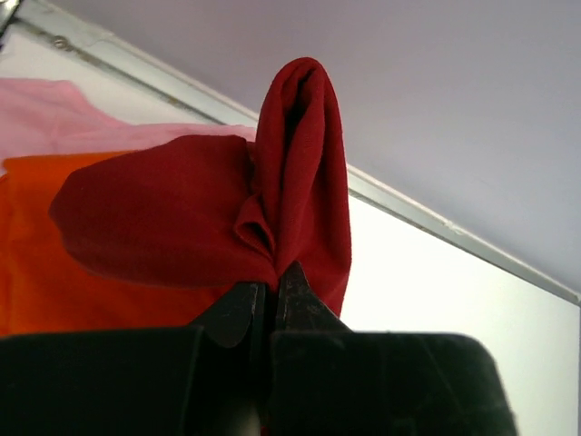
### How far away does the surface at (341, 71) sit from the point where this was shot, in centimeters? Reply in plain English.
Relative to the camera, the surface at (341, 71) sits at a depth of 31.4cm.

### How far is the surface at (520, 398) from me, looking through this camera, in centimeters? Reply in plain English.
Along the camera's viewing axis, the surface at (520, 398) is 64.3cm out.

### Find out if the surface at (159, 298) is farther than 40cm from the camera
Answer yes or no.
no

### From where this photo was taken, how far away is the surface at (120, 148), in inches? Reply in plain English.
The surface at (120, 148) is at a depth of 11.8in.

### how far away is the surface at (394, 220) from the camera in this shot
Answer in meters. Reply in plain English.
The estimated depth of the surface at (394, 220) from the camera is 0.502m.

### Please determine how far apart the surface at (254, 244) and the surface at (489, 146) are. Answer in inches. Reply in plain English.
The surface at (254, 244) and the surface at (489, 146) are 14.0in apart.

